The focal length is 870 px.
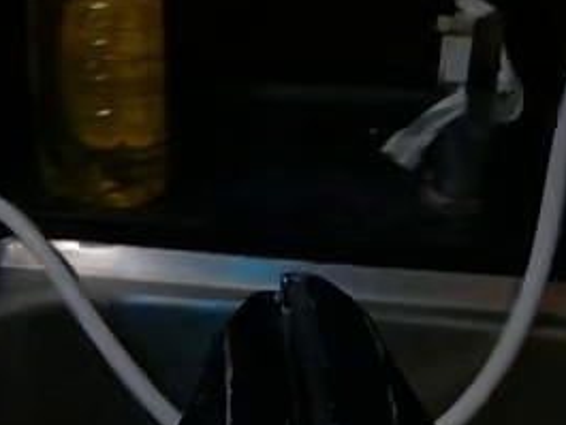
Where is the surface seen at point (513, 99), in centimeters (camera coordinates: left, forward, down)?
(-10.5, 40.4, -5.3)

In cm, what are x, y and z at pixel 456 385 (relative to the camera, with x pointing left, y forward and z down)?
(-8.4, 43.5, 8.4)

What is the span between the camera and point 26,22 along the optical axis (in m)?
0.501

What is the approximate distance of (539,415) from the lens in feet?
1.417

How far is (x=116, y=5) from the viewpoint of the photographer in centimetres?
44.2

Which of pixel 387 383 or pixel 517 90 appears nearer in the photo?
pixel 387 383

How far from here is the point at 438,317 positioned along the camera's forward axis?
16.84 inches

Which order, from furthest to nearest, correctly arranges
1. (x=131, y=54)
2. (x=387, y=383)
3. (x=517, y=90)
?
(x=131, y=54)
(x=517, y=90)
(x=387, y=383)

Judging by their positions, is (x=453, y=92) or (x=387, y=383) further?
(x=453, y=92)

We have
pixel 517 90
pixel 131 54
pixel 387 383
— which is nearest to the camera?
pixel 387 383

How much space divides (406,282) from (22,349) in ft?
0.632

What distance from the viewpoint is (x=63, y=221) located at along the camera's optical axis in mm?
455

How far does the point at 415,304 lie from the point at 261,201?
0.102 m

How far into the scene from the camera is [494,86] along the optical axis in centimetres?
39.4

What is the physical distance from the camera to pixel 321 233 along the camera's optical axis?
0.448 meters

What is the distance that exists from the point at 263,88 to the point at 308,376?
16.69 inches

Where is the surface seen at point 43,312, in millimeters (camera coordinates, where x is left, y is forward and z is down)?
(120, 428, 50)

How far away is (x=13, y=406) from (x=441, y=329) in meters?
0.212

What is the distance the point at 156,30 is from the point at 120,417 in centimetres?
20.0

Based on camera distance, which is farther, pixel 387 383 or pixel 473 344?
pixel 473 344

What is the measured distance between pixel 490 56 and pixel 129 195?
7.98 inches

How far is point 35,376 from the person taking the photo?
42.5 centimetres

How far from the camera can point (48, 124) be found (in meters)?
0.471
